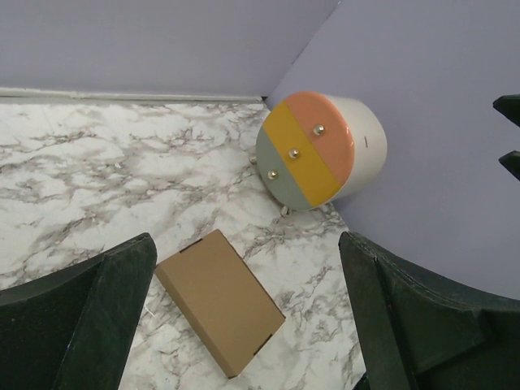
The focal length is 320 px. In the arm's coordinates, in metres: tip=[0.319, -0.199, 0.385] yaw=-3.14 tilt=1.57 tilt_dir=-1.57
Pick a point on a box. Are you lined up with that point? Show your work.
Box: at (221, 298)
Where the gripper would land if lowered vertically: (94, 378)
Offset right in the picture ≈ 0.146 m
Offset up in the picture ≈ 0.123 m
Picture right, in the arm's axes = (cos(yaw), sin(yaw)) = (cos(-3.14), sin(-3.14)) = (-1.000, -0.002)
Picture up, in the arm's axes = (-sin(yaw), cos(yaw)) = (0.002, -1.000)
Move = offset right × picture right + offset up × picture up = 0.146 × (-1.000, -0.002) + 0.123 × (0.002, -1.000) = (-0.146, -0.123) m
Goal = tip + move = (0.319, -0.199) + (-0.146, -0.123) = (0.173, -0.322) m
Distance to move = √((-0.146)² + (-0.123)²) = 0.191 m
Lined up (within 0.02 m)? 0.191 ≥ 0.02, so no
